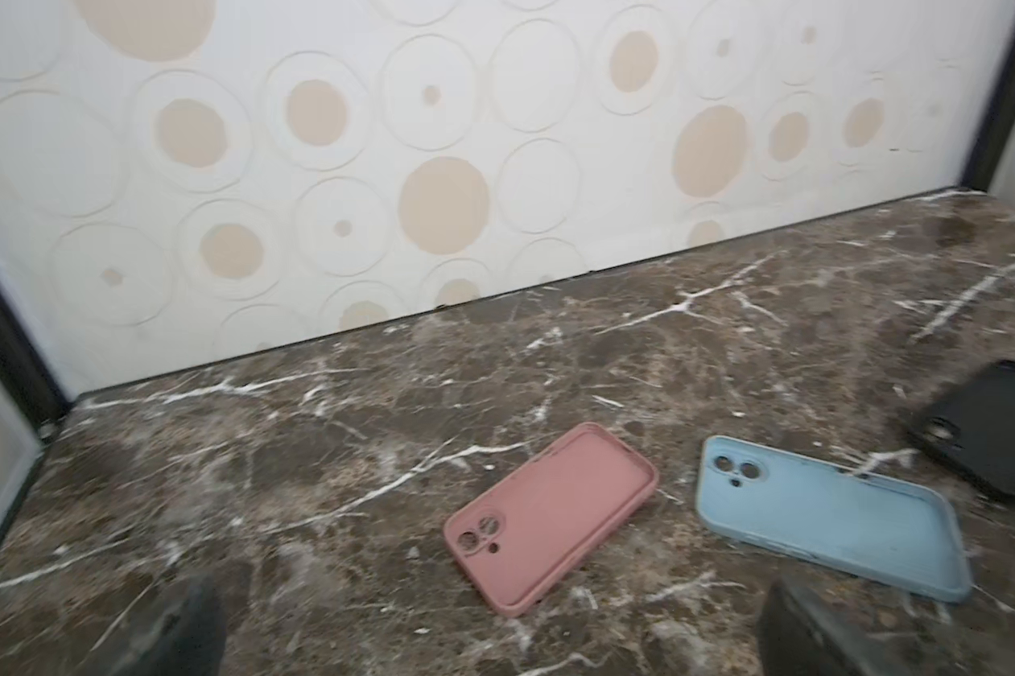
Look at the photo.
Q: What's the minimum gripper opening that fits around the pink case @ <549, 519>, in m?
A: 0.078 m.
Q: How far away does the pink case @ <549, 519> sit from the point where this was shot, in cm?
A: 37.3 cm.
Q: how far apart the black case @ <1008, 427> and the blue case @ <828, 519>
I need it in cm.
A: 17.4 cm.
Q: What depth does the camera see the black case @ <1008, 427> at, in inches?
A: 15.8 in.
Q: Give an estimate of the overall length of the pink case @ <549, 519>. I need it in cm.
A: 15.3 cm.
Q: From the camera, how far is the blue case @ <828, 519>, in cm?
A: 35.5 cm.
